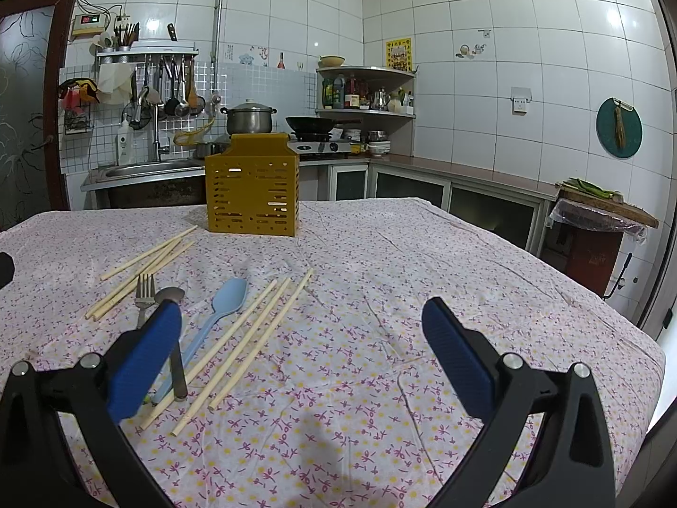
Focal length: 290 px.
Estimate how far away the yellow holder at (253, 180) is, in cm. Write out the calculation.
Physical size ≈ 15.4 cm
Opposite edges: (206, 184), (298, 184)
Apparent size = 298 - 206 = 92 px
Distance = focal length · physical size / apparent size = 290 · 15.4 / 92 = 48.5 cm
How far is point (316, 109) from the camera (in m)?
2.103
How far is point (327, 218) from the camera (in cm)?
55.2
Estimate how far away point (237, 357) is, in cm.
20.7
